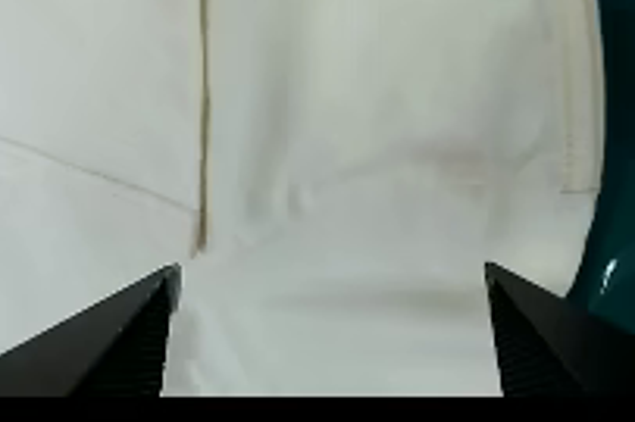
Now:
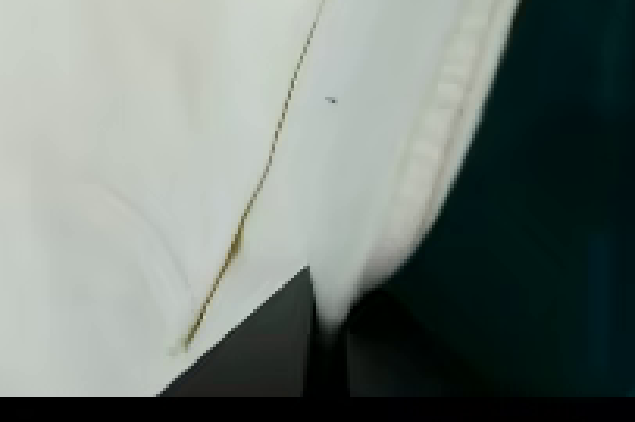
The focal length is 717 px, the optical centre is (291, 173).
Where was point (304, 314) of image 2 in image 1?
on the gripper
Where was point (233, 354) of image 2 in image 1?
on the gripper
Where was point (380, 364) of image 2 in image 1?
on the gripper
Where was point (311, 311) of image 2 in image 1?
on the gripper
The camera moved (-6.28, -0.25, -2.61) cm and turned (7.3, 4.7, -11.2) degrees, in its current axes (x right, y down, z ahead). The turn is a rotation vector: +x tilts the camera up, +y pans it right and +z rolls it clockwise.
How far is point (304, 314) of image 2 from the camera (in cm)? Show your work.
Same point in image 1: it moves with the camera, so can't triangulate
Depth by eye: about 13.6 cm
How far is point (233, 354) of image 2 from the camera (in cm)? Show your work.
Same point in image 1: it moves with the camera, so can't triangulate
Depth by eye: about 11.8 cm
